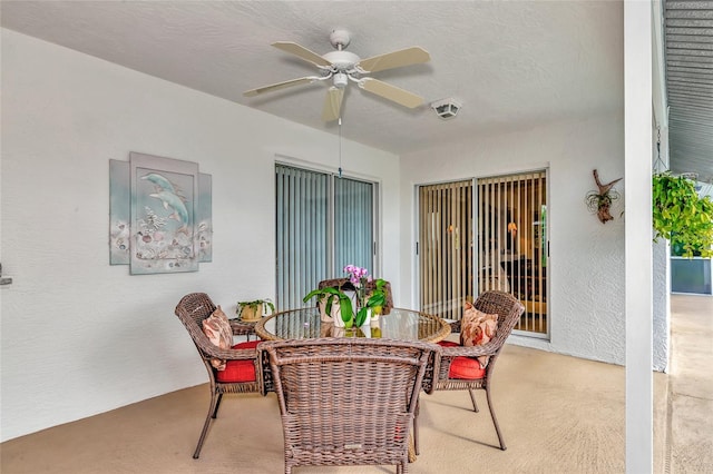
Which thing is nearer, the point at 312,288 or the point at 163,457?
the point at 163,457

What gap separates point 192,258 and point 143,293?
45cm

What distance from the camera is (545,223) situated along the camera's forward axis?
14.1 ft

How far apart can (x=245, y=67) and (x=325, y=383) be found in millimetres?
2312

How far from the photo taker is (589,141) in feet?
12.9

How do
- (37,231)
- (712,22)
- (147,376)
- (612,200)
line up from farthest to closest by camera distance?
(612,200)
(147,376)
(37,231)
(712,22)

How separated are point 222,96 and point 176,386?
8.14 feet

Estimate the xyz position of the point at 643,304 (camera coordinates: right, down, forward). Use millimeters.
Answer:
(1030, 242, 1373)

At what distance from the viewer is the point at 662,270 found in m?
3.56

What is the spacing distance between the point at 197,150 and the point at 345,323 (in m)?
2.04

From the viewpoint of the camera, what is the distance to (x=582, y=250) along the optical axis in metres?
3.99

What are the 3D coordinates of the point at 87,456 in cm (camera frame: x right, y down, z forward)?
(-153, 125, 217)

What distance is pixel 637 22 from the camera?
140 centimetres

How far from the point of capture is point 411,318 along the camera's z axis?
2662mm

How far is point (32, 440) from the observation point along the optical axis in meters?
2.33

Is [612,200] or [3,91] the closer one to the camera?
[3,91]

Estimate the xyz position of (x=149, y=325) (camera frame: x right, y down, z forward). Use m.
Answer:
(-1.59, 0.68, 2.94)

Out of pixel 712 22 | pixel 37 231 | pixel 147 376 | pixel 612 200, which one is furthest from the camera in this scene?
pixel 612 200

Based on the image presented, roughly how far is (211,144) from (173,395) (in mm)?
2103

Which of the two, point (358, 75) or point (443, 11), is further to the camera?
point (358, 75)

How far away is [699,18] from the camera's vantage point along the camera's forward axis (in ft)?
6.60

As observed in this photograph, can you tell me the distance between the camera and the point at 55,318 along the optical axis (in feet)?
8.19

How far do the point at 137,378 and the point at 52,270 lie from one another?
0.99 meters
